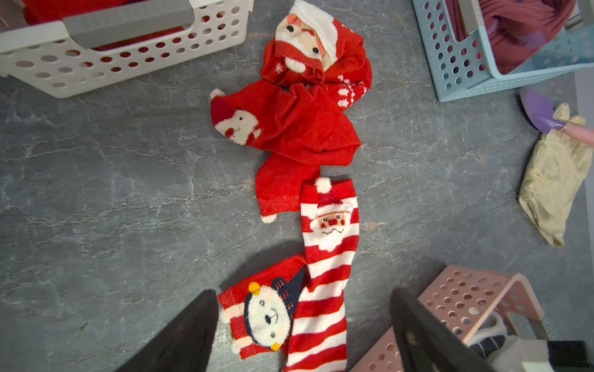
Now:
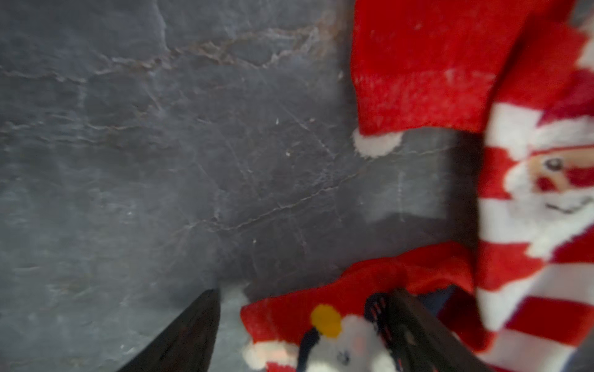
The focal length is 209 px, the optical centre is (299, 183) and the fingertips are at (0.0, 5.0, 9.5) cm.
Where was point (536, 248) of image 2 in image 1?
[321, 247]
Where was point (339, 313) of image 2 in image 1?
[259, 284]
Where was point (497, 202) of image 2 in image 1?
[307, 233]
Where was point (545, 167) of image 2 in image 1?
[323, 220]
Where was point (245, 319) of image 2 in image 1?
[220, 298]
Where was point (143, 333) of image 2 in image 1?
[165, 321]
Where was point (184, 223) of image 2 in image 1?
[193, 258]
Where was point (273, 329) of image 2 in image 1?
[233, 299]
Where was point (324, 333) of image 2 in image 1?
[253, 293]
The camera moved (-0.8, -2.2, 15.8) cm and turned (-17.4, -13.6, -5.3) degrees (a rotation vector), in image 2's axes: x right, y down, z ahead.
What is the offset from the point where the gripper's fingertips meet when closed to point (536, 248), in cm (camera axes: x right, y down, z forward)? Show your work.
Match in image 1: (321, 247)
Lens distortion: small
Without the rotation = (321, 247) rotated by (17.4, 13.6, 5.3) degrees = (368, 187)
Shift in x = 368 − 536 = -168 px
Pixels from centre = 368 − 299 = 69 px
Depth = (focal length × move right − pixels from centre × move ahead) / shift = (209 × (-0.8) − 69 × 15.8) / (-168) = (-167.2 − 1090.2) / (-168) = -1257.4 / (-168) = 7.5 cm
Right of the camera ≈ 8.6 cm
Down from the camera ≈ 2.2 cm
Offset = (right, down, depth) − fingertips = (8.6, 2.2, 7.5) − (0.0, 5.0, 9.5) = (8.6, -2.8, -2.0) cm
Between the fingers? no
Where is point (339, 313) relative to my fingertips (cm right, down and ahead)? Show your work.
Match in image 1: (259, 284)
Lens distortion: small
Without the rotation = (259, 284) rotated by (17.4, 13.6, 5.3) degrees = (305, 211)
Shift in y = 211 − 313 = -102 px
Pixels from centre = 211 − 183 = 28 px
Depth = (focal length × move down − pixels from centre × move ahead) / shift = (209 × (-2.2) − 28 × 15.8) / (-102) = (-459.8 − 442.4) / (-102) = -902.2 / (-102) = 8.8 cm
Right of the camera ≈ 1.7 cm
Down from the camera ≈ 5.1 cm
Offset = (right, down, depth) − fingertips = (1.7, 5.1, 8.8) − (0.0, 5.0, 9.5) = (1.7, 0.1, -0.7) cm
Between the fingers? yes
